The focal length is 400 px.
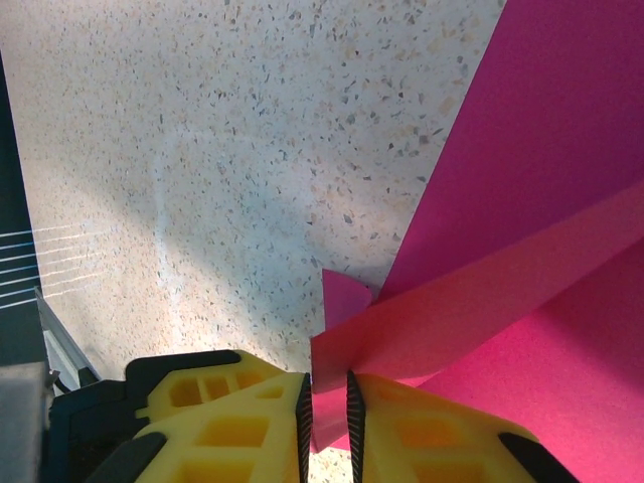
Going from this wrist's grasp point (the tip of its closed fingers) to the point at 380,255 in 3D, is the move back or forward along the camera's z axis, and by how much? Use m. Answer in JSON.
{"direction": "forward", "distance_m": 0.045}

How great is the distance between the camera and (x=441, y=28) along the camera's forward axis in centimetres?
10.9

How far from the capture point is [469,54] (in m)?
0.10

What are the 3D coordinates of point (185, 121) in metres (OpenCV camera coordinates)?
(-0.073, -0.066, 0.209)

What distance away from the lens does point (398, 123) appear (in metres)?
0.12

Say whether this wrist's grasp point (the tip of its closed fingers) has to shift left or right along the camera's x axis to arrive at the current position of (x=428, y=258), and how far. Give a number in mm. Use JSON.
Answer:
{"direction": "right", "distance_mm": 32}

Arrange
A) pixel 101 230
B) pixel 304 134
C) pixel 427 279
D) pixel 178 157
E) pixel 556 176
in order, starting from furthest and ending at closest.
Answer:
pixel 101 230 → pixel 178 157 → pixel 304 134 → pixel 427 279 → pixel 556 176

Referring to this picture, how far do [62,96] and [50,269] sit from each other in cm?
26.8

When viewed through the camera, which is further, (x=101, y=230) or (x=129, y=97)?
(x=101, y=230)

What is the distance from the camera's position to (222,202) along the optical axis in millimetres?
200

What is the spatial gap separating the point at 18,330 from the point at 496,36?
2.421 feet

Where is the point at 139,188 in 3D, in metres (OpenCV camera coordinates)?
(-0.125, -0.039, 0.266)

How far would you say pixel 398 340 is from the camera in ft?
0.32

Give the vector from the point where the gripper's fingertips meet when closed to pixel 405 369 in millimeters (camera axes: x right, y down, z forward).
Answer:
(22, 2, 22)

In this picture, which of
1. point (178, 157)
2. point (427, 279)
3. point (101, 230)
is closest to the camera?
point (427, 279)

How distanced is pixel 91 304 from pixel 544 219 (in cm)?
43.2

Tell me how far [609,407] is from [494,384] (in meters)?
0.03

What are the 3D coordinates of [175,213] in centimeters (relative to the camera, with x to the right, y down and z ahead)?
(-9.0, -1.9, 23.8)

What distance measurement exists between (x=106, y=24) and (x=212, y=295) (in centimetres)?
19.1

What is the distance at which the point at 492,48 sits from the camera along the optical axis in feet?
0.33

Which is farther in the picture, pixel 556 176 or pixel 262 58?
pixel 262 58

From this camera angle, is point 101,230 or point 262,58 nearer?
point 262,58

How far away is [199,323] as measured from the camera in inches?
9.63

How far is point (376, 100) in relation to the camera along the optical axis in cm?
12.7

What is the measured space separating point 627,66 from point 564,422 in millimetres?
90

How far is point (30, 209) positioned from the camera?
0.52 metres

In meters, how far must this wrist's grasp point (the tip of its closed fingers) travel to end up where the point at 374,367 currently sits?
0.02
